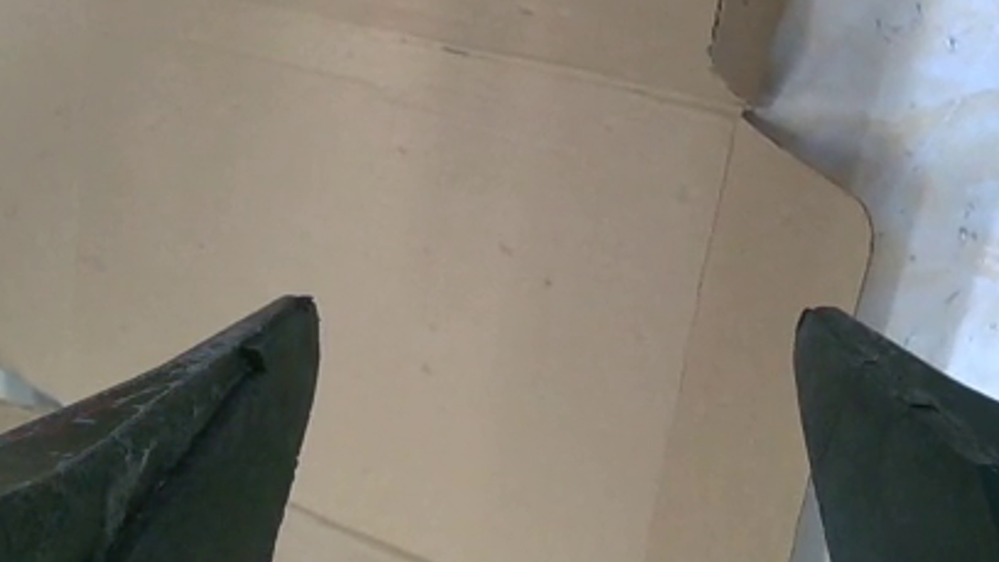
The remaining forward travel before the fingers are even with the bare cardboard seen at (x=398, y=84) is 6 in.
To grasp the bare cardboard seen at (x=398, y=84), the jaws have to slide left.
